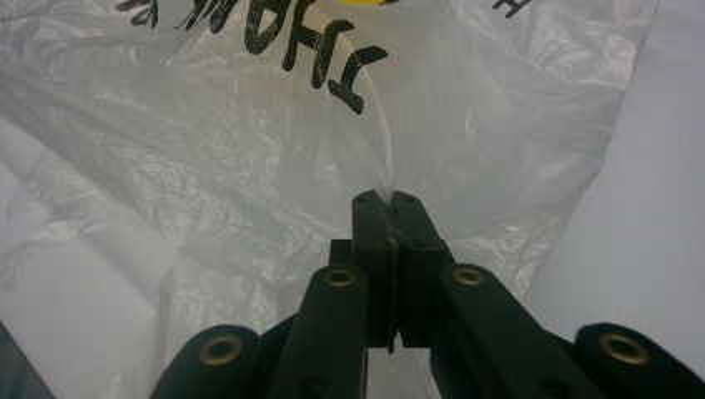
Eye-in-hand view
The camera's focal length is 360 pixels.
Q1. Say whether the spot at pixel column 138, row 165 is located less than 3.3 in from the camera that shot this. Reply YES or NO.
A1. NO

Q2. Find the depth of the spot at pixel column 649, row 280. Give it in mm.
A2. 157 mm

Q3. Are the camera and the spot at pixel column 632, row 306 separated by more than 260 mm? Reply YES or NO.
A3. NO

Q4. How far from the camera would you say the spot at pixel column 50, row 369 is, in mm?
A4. 146 mm

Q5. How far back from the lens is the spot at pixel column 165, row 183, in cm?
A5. 18.3 cm

